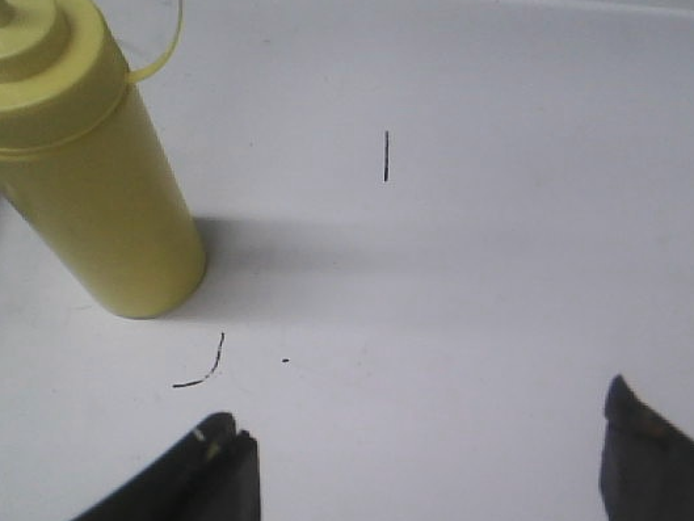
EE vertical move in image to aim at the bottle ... Up
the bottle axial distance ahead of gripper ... 5.1 inches
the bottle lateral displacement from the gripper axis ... Left by 4.7 inches
